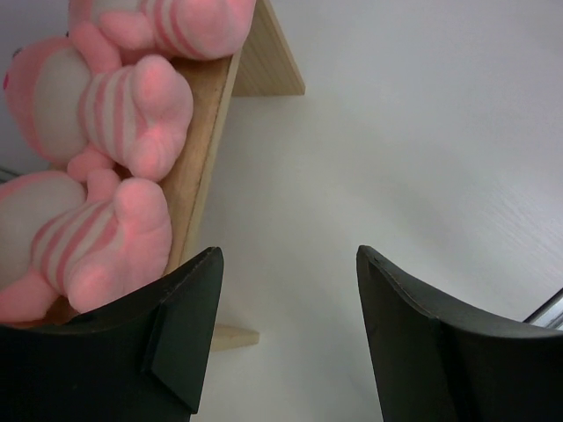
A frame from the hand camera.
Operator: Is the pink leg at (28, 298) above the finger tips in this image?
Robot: No.
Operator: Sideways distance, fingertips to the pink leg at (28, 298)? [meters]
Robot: Left: 0.180 metres.
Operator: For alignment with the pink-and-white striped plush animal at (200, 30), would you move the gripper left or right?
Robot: Left.
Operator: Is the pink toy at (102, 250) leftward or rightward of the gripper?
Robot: Left.
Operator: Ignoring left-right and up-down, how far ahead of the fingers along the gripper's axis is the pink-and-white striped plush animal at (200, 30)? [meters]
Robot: 0.203 metres.
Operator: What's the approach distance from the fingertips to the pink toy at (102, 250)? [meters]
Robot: 0.046 metres.
